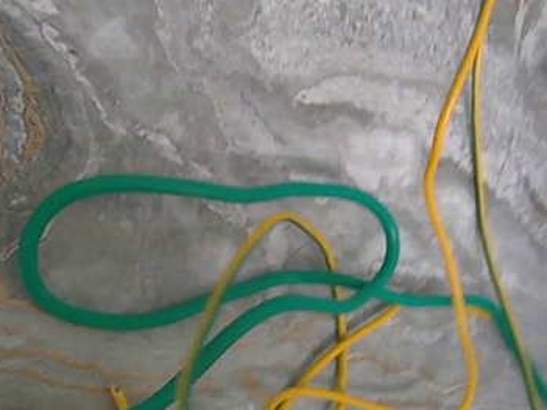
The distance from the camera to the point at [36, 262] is 4 inches.
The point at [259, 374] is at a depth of 5 inches.
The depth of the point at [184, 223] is 5 inches.
